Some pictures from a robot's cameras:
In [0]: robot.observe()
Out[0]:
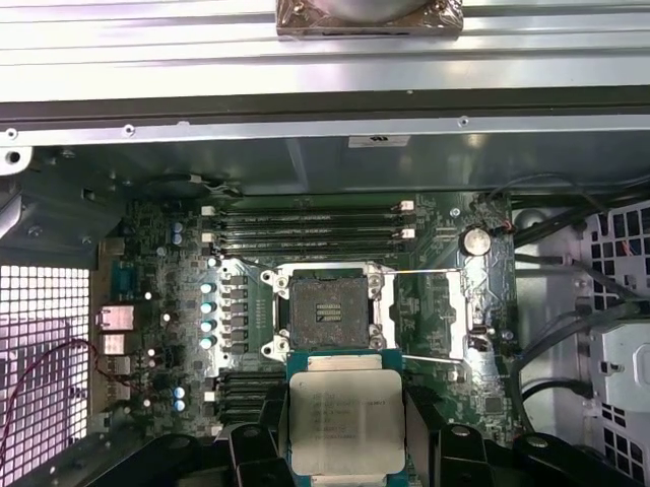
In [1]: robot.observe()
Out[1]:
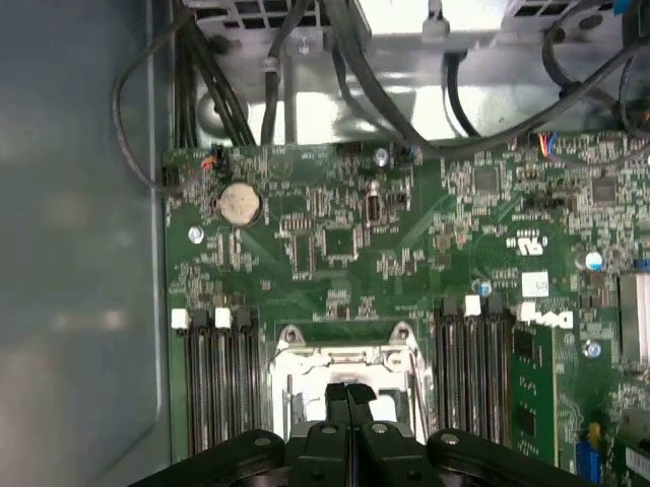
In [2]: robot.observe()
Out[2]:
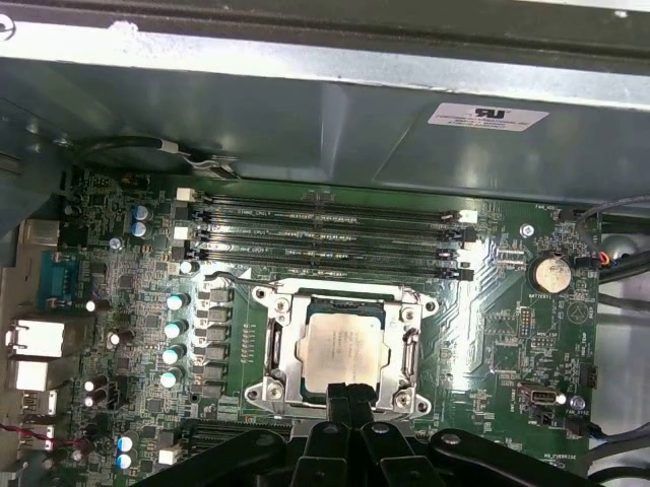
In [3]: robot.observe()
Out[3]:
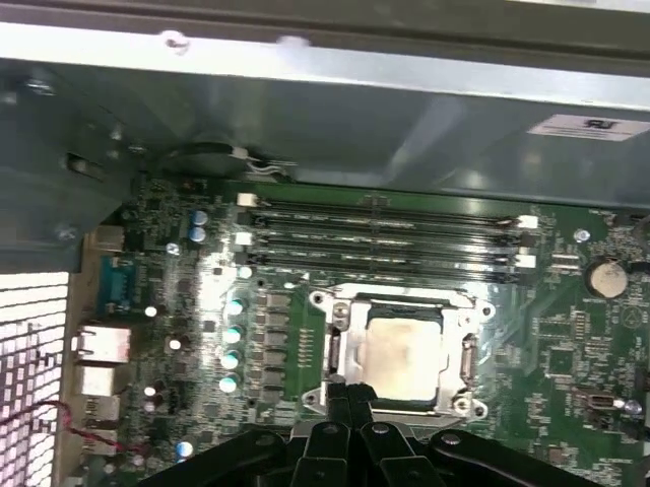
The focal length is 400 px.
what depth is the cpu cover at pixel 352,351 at Around 21.6 centimeters.
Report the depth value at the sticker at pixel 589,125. It's 11.5 centimeters away.
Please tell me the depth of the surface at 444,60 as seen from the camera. Approximately 7.6 centimeters.
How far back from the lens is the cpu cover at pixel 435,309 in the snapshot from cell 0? Depth: 30.5 centimeters.
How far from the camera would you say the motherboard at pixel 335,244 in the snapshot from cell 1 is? It's roughly 20.2 centimeters from the lens.
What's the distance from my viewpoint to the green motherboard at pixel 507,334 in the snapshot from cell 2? The camera is 22.5 centimeters from the green motherboard at pixel 507,334 in the snapshot from cell 2.
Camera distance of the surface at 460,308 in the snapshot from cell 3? About 21.9 centimeters.
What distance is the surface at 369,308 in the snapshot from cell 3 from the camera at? The camera is 21.8 centimeters from the surface at 369,308 in the snapshot from cell 3.
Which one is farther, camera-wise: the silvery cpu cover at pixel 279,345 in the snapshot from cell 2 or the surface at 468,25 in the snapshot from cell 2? The silvery cpu cover at pixel 279,345 in the snapshot from cell 2.
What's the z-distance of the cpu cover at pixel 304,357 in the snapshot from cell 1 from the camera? It's 19.6 centimeters away.
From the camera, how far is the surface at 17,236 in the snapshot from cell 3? Looks like 13.5 centimeters.
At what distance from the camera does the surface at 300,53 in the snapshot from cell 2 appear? It's about 7.6 centimeters away.
